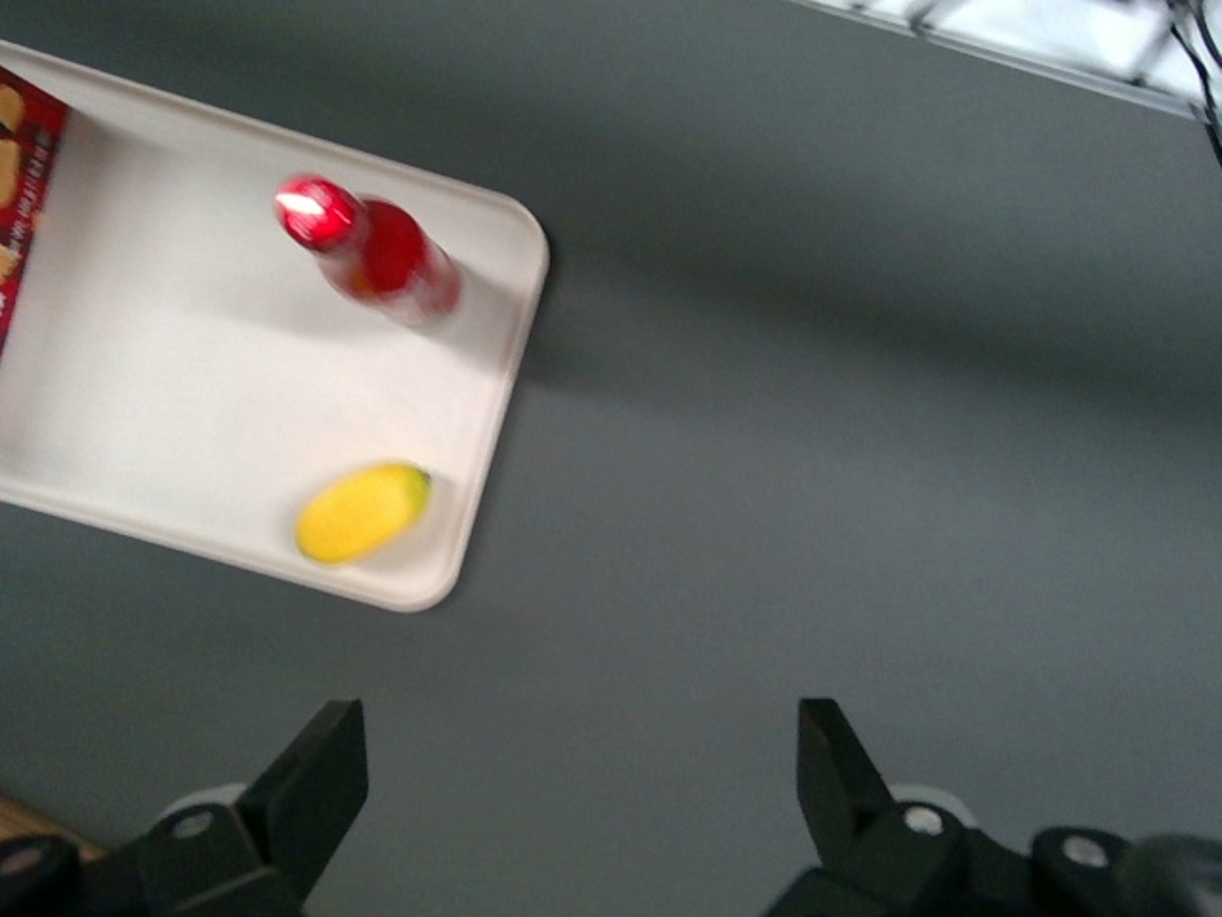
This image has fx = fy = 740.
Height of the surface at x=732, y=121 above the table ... 0 millimeters
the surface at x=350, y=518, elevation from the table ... 46 millimeters
